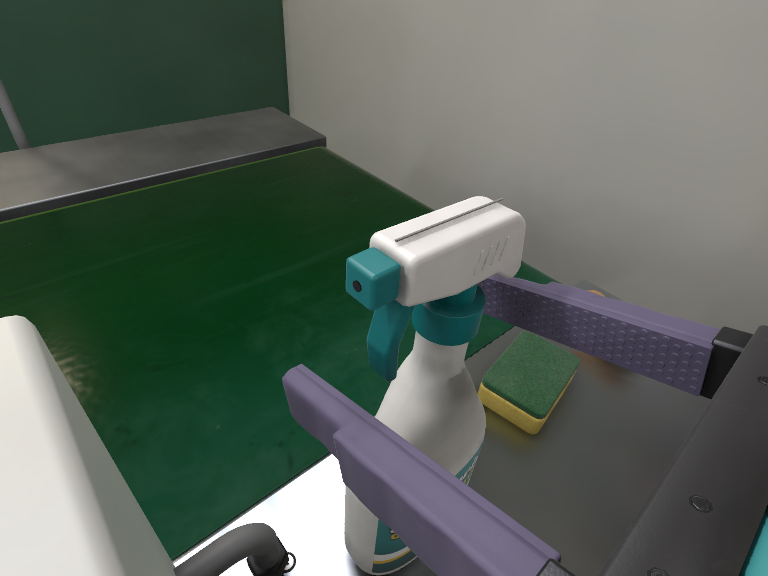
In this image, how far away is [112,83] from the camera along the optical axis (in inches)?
74.08

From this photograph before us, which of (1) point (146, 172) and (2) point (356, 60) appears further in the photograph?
(2) point (356, 60)

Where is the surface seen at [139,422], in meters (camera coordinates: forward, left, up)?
(0.405, 0.221, -0.121)

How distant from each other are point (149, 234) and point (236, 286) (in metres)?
0.184

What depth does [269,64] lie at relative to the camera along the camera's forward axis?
7.459ft

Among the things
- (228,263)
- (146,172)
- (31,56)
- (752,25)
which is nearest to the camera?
(228,263)

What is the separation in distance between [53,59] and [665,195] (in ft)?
7.139

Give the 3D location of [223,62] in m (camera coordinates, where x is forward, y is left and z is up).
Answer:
(2.125, 0.761, 1.069)

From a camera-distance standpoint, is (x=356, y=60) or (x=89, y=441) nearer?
(x=89, y=441)

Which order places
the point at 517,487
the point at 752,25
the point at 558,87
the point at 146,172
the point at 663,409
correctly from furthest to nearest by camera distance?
the point at 558,87, the point at 752,25, the point at 146,172, the point at 663,409, the point at 517,487

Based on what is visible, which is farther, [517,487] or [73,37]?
[73,37]

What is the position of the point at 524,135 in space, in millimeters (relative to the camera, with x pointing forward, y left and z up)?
(1441, -451, 490)

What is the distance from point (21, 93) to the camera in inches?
67.29

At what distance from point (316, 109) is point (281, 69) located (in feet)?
0.986

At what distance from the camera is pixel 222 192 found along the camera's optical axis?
749 millimetres

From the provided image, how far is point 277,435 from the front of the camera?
403mm

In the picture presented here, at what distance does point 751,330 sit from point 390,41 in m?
1.516

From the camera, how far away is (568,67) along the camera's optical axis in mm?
1259

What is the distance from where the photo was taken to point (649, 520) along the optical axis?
0.340ft

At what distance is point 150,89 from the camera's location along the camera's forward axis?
1.984 metres

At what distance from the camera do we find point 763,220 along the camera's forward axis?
1050 millimetres

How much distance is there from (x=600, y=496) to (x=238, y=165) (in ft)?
2.593

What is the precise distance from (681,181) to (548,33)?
0.549m
